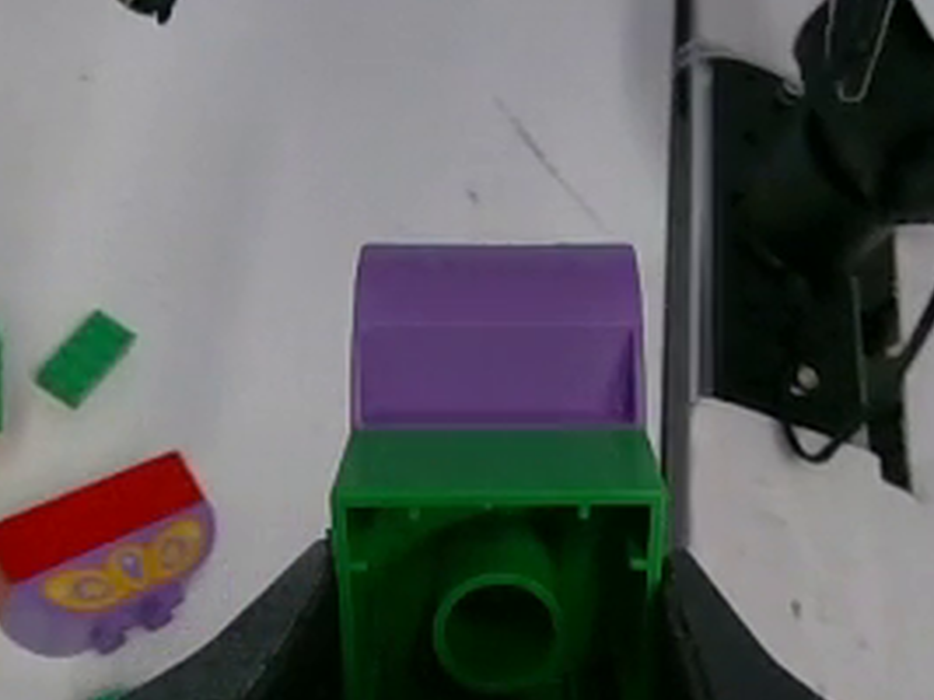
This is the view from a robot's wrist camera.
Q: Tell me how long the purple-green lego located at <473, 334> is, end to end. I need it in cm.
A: 3.1 cm.
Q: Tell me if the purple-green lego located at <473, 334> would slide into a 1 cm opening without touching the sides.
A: No.
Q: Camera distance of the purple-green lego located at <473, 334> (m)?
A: 0.147 m.
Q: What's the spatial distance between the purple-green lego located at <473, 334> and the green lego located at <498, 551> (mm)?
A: 27 mm.
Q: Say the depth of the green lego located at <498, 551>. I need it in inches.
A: 5.2 in.
